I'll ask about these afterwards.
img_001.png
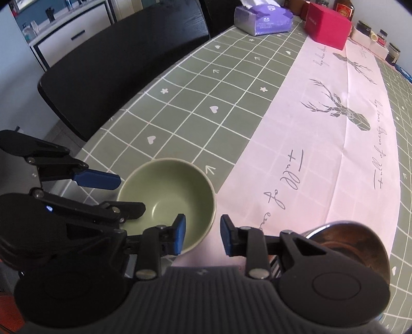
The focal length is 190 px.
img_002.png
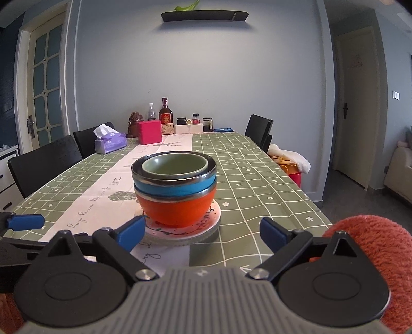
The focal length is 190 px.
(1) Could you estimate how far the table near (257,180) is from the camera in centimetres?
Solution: 51.2 cm
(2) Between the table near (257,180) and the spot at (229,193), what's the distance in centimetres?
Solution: 11.5 cm
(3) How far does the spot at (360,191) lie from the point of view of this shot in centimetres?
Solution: 183.7 cm
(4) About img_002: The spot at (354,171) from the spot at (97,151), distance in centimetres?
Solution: 294.4 cm
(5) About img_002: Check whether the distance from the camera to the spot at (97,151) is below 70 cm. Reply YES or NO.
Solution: NO
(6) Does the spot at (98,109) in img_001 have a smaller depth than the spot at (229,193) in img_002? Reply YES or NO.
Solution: YES
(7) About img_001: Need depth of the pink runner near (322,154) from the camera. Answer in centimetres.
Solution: 25.0 cm
